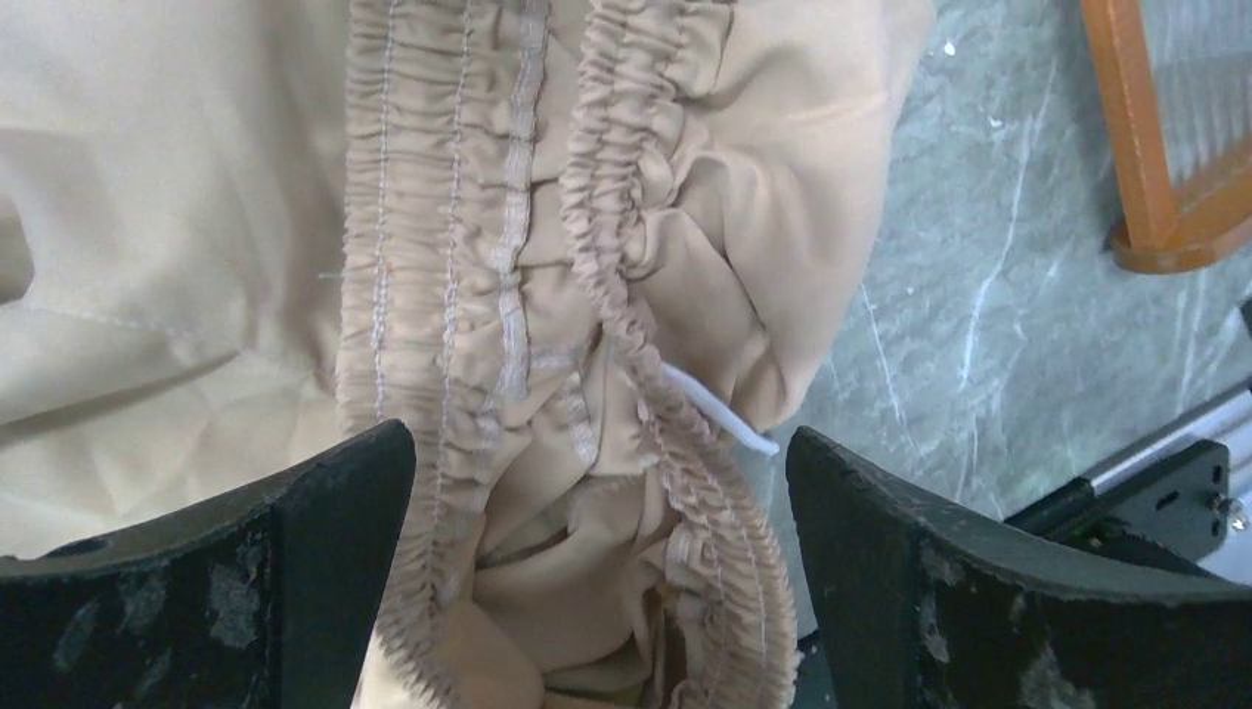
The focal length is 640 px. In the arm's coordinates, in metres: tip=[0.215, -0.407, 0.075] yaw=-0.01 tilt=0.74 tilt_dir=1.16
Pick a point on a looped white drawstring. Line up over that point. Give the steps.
Looped white drawstring: pixel (710, 405)
Where the gripper would land: (554, 386)
Gap right in the picture ≈ 0.035 m
Gap up in the picture ≈ 0.000 m
Picture right, in the arm's axes = (cos(yaw), sin(yaw)) = (cos(-0.01), sin(-0.01)) = (1.000, -0.010)
Picture up, in the arm's axes = (-sin(yaw), cos(yaw)) = (0.010, 1.000)
Move = gap right × picture right + gap up × picture up = 0.035 × (1.000, -0.010) + 0.000 × (0.010, 1.000) = (0.035, 0.000) m
New position = tip + move = (0.215, -0.407) + (0.035, 0.000) = (0.250, -0.407) m
Length of the move = √(0.035² + 0.000²) = 0.035 m
Lined up before moving (within 0.02 m)? 0.035 ≥ 0.02, so no
